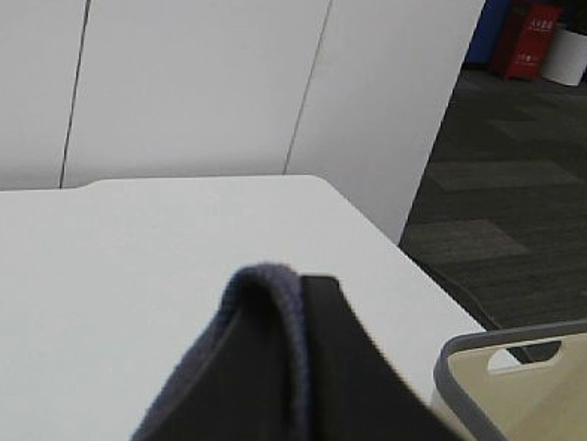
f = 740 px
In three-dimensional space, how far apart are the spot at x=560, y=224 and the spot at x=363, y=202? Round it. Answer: approximately 2.0 metres
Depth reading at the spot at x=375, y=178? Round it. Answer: approximately 1.5 metres
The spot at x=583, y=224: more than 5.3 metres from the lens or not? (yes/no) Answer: no
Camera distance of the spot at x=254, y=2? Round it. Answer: approximately 1.1 metres
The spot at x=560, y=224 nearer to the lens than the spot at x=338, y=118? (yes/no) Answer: no
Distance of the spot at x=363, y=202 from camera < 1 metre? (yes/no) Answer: no
